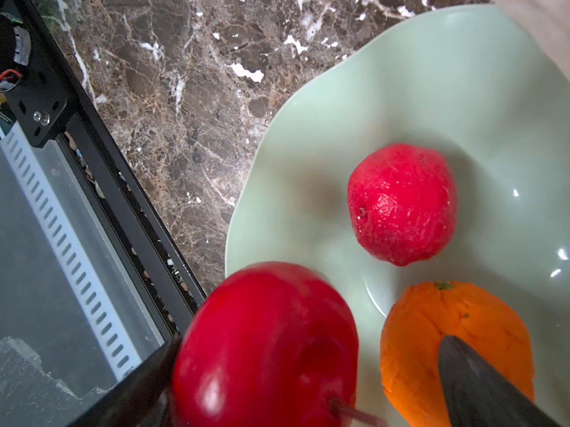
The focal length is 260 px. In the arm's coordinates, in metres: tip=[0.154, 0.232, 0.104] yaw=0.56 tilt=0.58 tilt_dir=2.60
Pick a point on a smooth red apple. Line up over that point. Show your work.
Smooth red apple: at (268, 343)
Spot straight below the gripper: (313, 348)
Offset right in the picture ≈ -0.002 m
Offset up in the picture ≈ 0.015 m
Picture right, in the arm's axes = (cos(yaw), sin(yaw)) = (cos(0.56), sin(0.56)) = (0.847, 0.531)
Picture up, in the arm's axes = (-sin(yaw), cos(yaw)) = (-0.531, 0.847)
Move = offset right × picture right + offset up × picture up = -0.002 × (0.847, 0.531) + 0.015 × (-0.531, 0.847) = (-0.010, 0.012) m
Goal = tip + move = (0.154, 0.232) + (-0.010, 0.012) = (0.144, 0.244) m
Length of the move = √((-0.010)² + 0.012²) = 0.016 m
Lined up before the move (within 0.02 m)? 0.016 < 0.02, so yes
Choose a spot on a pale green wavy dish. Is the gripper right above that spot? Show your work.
Pale green wavy dish: at (446, 80)
Spot straight below the gripper: (313, 348)
Offset right in the picture ≈ 0.053 m
Offset up in the picture ≈ 0.104 m
Picture right, in the arm's axes = (cos(yaw), sin(yaw)) = (cos(0.56), sin(0.56)) = (0.847, 0.531)
Picture up, in the arm's axes = (-sin(yaw), cos(yaw)) = (-0.531, 0.847)
Move = offset right × picture right + offset up × picture up = 0.053 × (0.847, 0.531) + 0.104 × (-0.531, 0.847) = (-0.010, 0.116) m
Goal = tip + move = (0.154, 0.232) + (-0.010, 0.116) = (0.144, 0.348) m
Length of the move = √((-0.010)² + 0.116²) = 0.116 m
Lined up (within 0.02 m)? 0.116 ≥ 0.02, so no
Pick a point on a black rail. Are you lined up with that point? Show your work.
Black rail: at (102, 140)
Spot straight below the gripper: (313, 348)
Offset right in the picture ≈ -0.240 m
Offset up in the picture ≈ 0.110 m
Picture right, in the arm's axes = (cos(yaw), sin(yaw)) = (cos(0.56), sin(0.56)) = (0.847, 0.531)
Picture up, in the arm's axes = (-sin(yaw), cos(yaw)) = (-0.531, 0.847)
Move = offset right × picture right + offset up × picture up = -0.240 × (0.847, 0.531) + 0.110 × (-0.531, 0.847) = (-0.262, -0.034) m
Goal = tip + move = (0.154, 0.232) + (-0.262, -0.034) = (-0.108, 0.198) m
Length of the move = √((-0.262)² + (-0.034)²) = 0.264 m
Lined up (within 0.02 m)? 0.264 ≥ 0.02, so no
